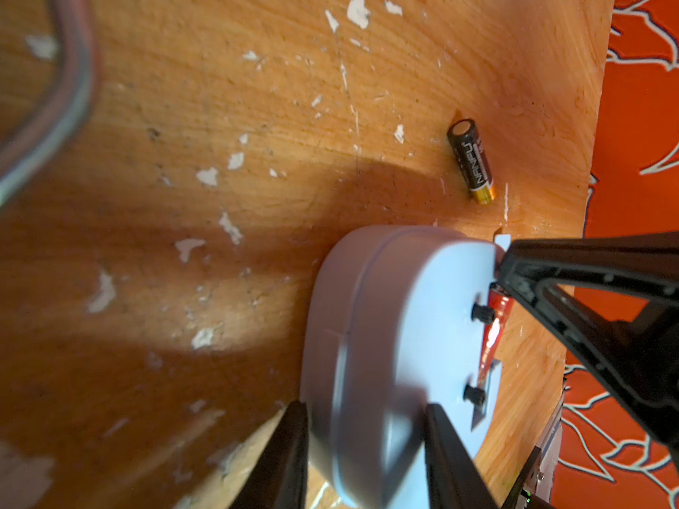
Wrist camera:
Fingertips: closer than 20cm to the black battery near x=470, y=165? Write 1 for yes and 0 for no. 1
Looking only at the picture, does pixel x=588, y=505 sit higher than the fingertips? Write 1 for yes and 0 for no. 0
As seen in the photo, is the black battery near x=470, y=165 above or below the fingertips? above
